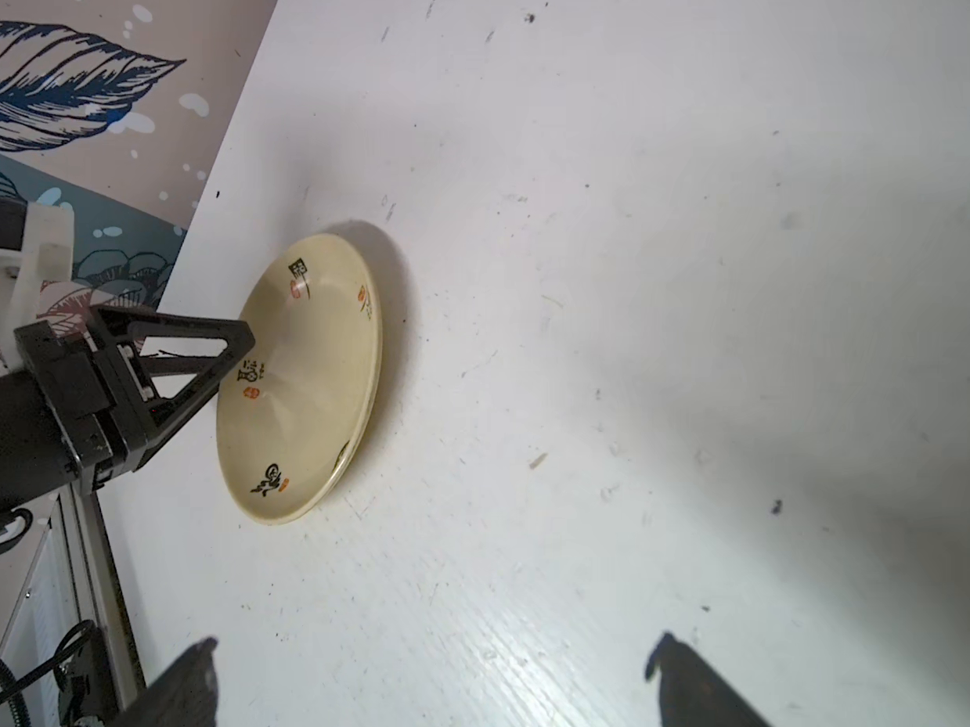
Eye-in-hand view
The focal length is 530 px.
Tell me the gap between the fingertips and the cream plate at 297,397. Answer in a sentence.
From the fingertips, the distance to the cream plate at 297,397 comes to 0.229 metres.
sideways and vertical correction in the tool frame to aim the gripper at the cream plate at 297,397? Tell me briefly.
You'd move 0.079 metres to the left and 0.064 metres down.
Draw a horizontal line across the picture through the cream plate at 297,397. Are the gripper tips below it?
Yes.
